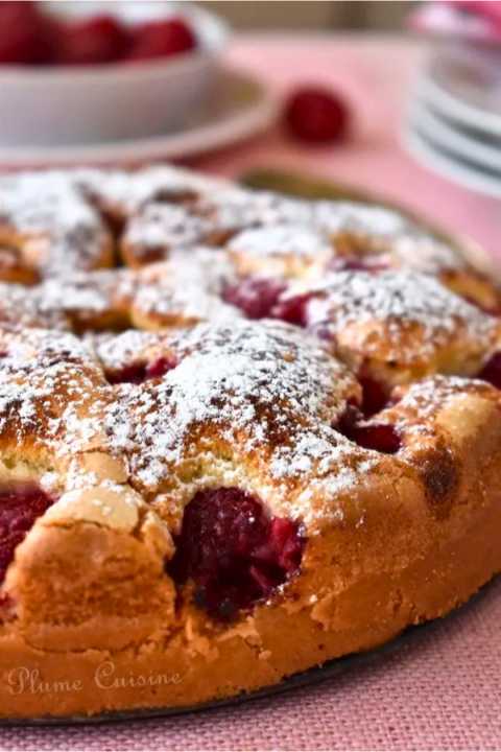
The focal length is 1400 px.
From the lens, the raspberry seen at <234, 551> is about 8.8 in away.
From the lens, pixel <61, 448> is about 9.0 in away.
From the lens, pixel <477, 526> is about 9.6 in away.
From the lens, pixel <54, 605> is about 8.5 in away.
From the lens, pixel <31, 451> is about 9.0 in away.
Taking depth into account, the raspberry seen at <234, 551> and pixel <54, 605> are 1.2 in apart.
